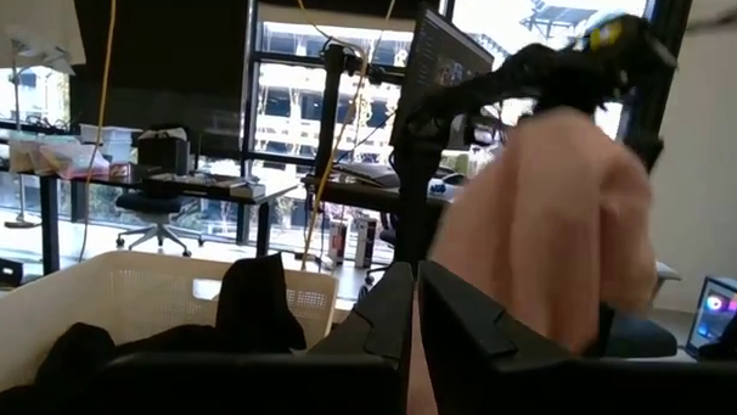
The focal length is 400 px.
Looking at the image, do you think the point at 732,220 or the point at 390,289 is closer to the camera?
the point at 390,289

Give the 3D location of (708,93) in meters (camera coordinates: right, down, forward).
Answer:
(2.374, -0.798, 2.721)

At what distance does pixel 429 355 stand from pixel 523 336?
0.099 feet

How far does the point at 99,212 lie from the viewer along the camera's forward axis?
3.247m

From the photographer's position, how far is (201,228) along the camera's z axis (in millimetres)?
3376

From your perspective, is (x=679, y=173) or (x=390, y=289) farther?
(x=679, y=173)

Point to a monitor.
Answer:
[445, 63]

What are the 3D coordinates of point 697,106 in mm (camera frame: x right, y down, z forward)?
(2312, -709, 2736)

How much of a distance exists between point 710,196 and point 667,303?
849 millimetres

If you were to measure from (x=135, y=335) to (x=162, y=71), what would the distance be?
249.9 cm

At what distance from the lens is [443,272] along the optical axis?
0.092m

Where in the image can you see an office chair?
[151, 202]

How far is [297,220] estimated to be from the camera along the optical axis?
3.210 metres

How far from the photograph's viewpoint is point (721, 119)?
2747 mm

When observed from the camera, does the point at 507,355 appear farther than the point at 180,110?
No

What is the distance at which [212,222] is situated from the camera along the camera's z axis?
337.1 cm

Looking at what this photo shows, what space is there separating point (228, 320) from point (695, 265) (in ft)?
11.739

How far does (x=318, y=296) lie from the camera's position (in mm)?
645

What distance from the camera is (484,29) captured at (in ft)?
10.002
